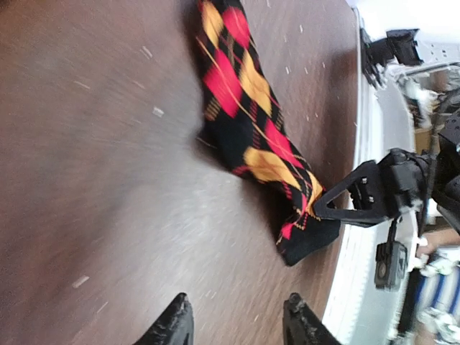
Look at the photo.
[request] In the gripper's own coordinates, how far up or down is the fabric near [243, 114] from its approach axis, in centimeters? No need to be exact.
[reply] up 6
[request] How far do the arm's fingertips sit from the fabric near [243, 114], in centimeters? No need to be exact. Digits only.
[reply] 15
